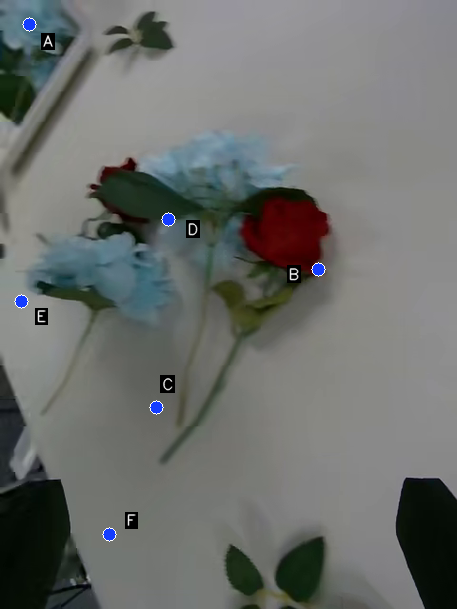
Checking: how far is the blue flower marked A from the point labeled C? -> 701mm
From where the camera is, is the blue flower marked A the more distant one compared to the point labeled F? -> Yes
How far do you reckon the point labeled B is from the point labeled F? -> 373mm
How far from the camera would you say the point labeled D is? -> 338mm
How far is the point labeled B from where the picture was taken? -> 338mm
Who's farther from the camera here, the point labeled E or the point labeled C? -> The point labeled E
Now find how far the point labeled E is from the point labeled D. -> 427mm
